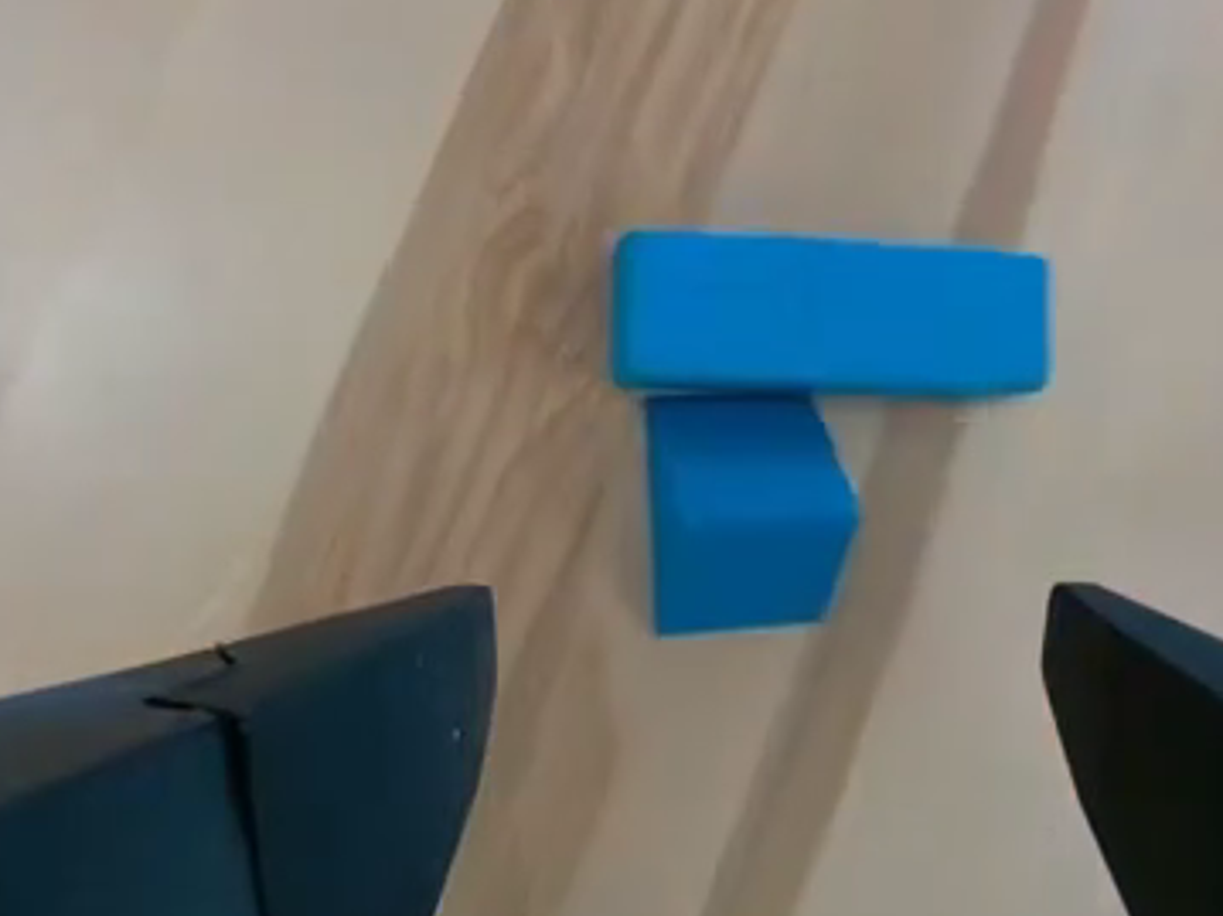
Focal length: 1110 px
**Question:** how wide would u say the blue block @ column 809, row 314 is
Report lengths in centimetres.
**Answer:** 2.5 cm

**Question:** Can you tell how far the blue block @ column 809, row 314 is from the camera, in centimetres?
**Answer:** 18.5 cm

